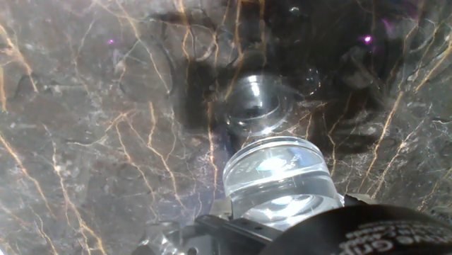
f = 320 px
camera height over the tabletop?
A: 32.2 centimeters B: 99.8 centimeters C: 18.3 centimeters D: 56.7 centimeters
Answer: C: 18.3 centimeters
